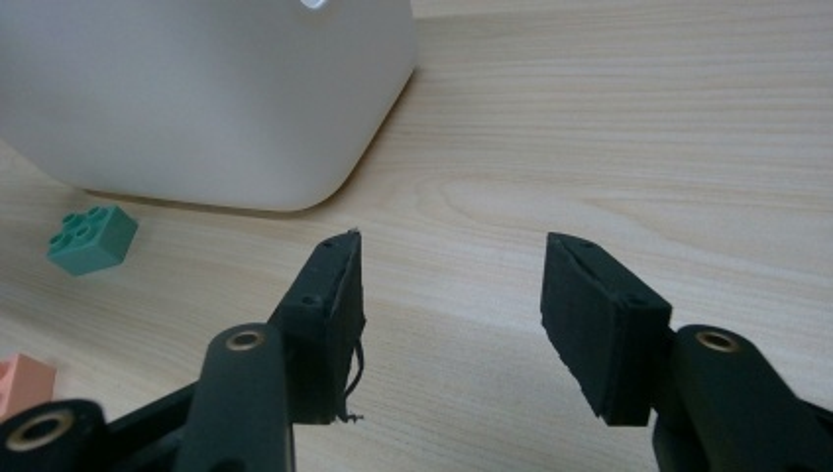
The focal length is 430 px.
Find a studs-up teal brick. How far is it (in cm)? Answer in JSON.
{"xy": [91, 244], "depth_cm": 22.7}
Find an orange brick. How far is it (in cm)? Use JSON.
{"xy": [26, 376], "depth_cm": 18.4}
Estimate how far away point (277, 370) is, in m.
0.060
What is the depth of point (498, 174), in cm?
21.4
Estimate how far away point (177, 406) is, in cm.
6.3
